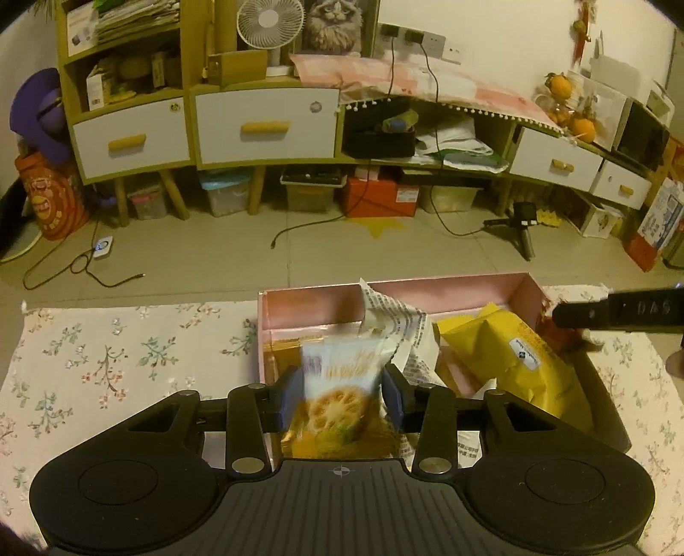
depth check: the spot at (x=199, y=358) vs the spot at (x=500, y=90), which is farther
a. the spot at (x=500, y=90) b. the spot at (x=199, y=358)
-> a.
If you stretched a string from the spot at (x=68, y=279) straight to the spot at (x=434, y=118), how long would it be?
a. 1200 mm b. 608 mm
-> a.
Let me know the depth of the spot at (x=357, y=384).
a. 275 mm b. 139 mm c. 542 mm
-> b.
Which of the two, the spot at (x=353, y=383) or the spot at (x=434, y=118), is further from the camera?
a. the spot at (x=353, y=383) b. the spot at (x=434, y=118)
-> b.
